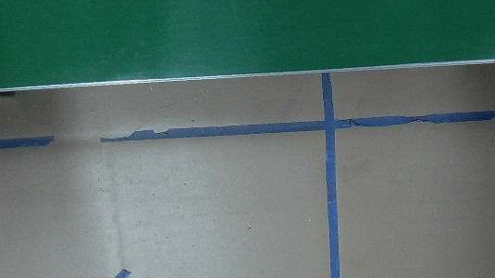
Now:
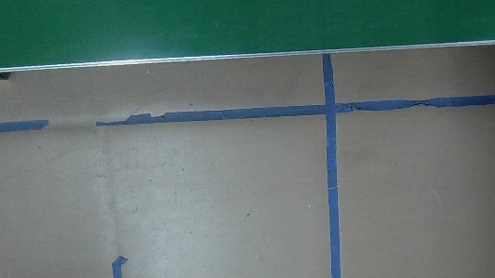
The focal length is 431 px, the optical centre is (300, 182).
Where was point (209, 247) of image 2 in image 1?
[211, 260]
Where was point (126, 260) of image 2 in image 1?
[129, 273]
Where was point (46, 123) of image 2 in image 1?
[52, 139]
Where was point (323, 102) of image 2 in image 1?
[322, 118]
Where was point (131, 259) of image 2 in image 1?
[134, 272]
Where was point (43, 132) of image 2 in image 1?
[48, 148]
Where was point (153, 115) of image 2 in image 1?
[156, 131]
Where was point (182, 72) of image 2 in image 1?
[185, 90]
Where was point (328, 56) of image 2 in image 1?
[327, 74]
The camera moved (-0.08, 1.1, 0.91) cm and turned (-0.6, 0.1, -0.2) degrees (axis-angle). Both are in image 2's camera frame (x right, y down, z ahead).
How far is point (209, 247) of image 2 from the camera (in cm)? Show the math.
Match in image 1: (211, 260)
Lens distortion: small
Corrected for the turn = (211, 260) rotated by (0.6, -0.1, 0.2) degrees = (210, 255)
Disparity in y = 255 - 247 = 8 px, too small to triangulate
Depth by eye: about 48.1 cm
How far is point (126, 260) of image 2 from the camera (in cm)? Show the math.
Match in image 1: (129, 273)
Lens distortion: small
Corrected for the turn = (129, 273) rotated by (0.6, -0.1, 0.2) degrees = (128, 268)
Disparity in y = 268 - 260 = 8 px, too small to triangulate
Depth by eye: about 48.5 cm
